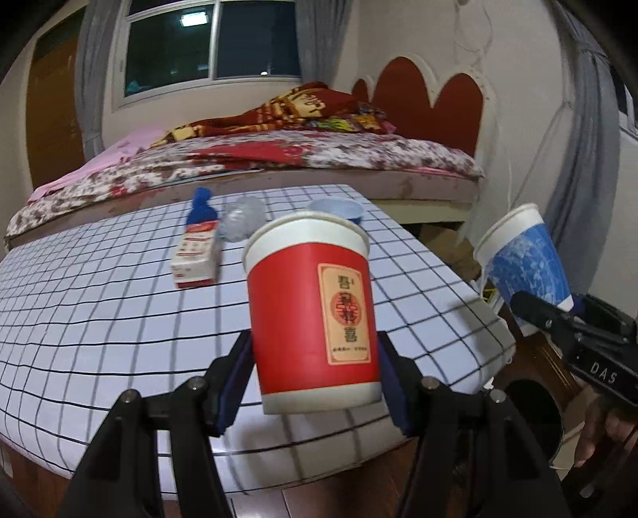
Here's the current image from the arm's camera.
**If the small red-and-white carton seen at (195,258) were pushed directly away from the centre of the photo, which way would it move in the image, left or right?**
Left

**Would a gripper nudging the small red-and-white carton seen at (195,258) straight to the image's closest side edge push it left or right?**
Left

